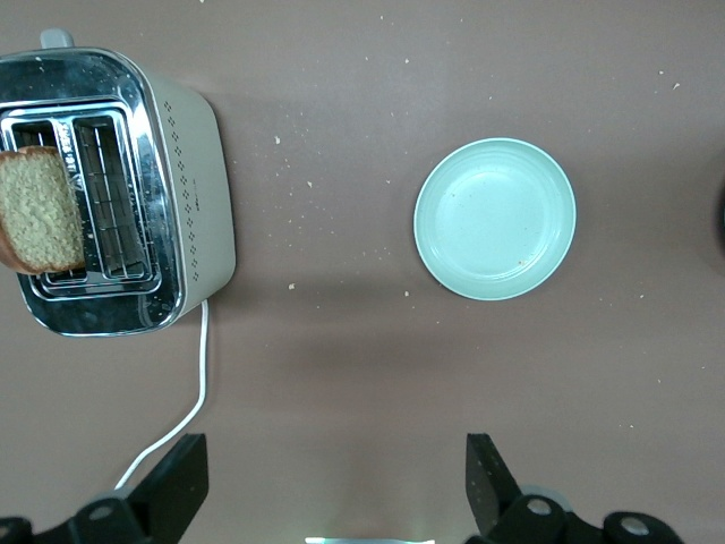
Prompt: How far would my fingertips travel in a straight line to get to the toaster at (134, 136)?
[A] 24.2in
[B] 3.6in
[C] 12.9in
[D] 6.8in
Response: C

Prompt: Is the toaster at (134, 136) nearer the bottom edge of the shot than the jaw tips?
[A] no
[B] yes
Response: A

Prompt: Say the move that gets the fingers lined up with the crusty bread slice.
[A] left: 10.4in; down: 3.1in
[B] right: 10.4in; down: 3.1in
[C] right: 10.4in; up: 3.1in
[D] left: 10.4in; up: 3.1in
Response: D

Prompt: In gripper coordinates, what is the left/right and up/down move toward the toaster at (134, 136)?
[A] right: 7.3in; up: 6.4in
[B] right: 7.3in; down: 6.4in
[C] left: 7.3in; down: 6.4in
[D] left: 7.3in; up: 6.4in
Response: D

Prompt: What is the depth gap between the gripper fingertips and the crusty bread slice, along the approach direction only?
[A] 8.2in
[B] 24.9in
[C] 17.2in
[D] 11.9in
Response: A

